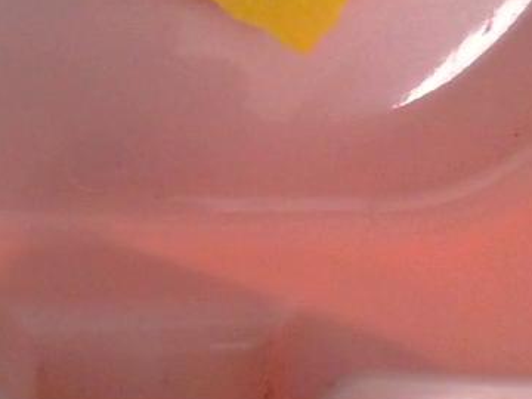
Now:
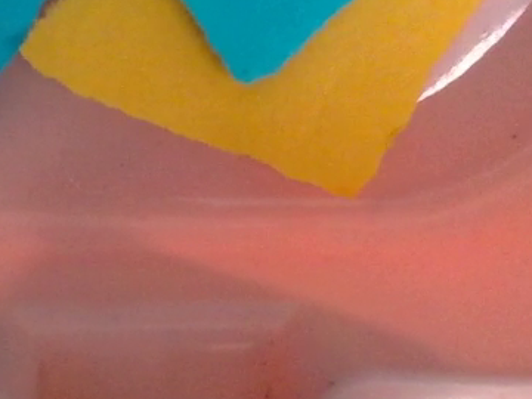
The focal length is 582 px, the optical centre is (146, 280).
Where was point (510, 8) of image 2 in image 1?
out of view
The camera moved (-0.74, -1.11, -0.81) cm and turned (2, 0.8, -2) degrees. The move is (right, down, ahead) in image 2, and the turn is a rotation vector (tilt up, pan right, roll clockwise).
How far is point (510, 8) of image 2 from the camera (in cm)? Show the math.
Match in image 1: out of view, so can't triangulate
Estimated depth ≈ 7.1 cm
